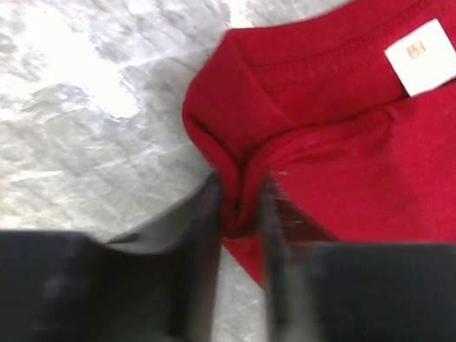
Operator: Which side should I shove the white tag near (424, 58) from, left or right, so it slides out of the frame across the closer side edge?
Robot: left
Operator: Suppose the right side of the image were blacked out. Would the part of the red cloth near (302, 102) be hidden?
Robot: yes
